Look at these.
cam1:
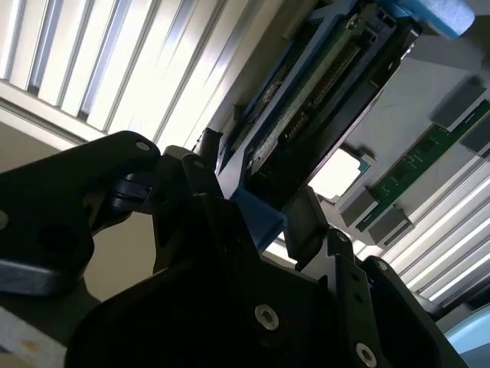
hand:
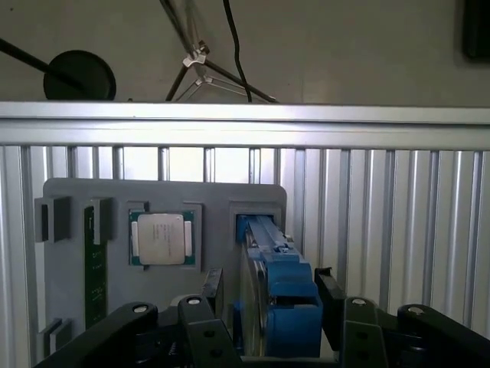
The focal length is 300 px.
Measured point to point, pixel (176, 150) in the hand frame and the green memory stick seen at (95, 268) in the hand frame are 0.119 m apart.
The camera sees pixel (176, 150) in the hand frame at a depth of 0.267 m.
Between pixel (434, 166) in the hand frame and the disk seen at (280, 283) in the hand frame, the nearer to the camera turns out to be the disk seen at (280, 283) in the hand frame.
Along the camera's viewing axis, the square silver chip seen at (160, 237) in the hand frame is 0.249 m out.
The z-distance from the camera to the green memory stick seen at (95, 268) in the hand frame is 0.248 m.
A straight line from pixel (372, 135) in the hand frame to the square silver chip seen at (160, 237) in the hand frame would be 0.205 m long.
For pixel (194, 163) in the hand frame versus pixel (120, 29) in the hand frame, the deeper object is pixel (120, 29) in the hand frame.
